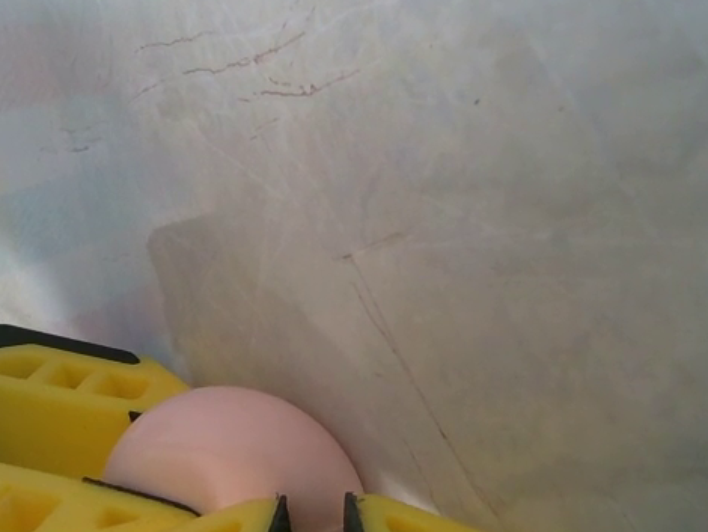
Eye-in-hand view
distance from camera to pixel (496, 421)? 8.0 cm
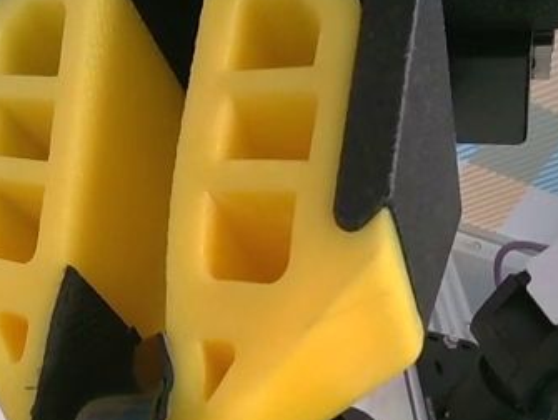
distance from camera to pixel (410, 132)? 7.0 cm
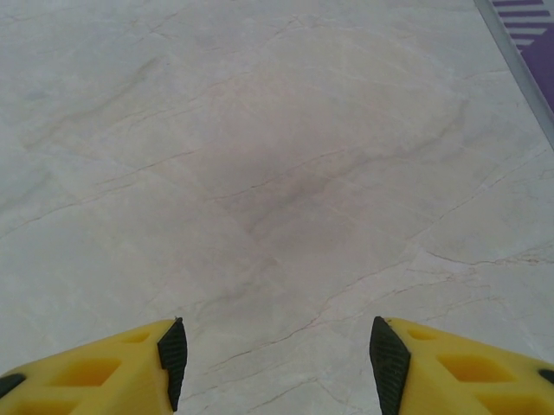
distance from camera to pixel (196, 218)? 19.4 cm
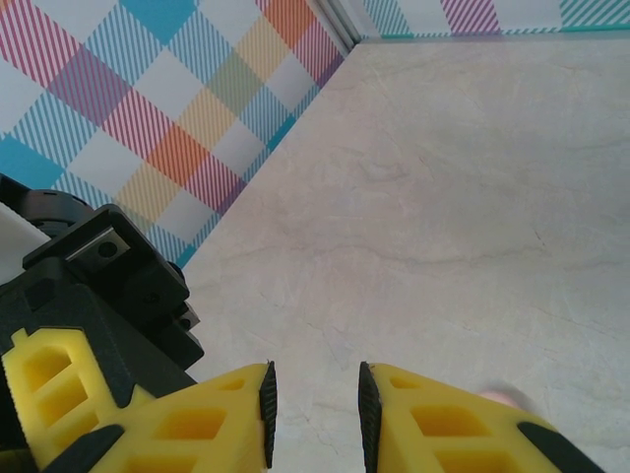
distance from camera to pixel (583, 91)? 42.9 cm
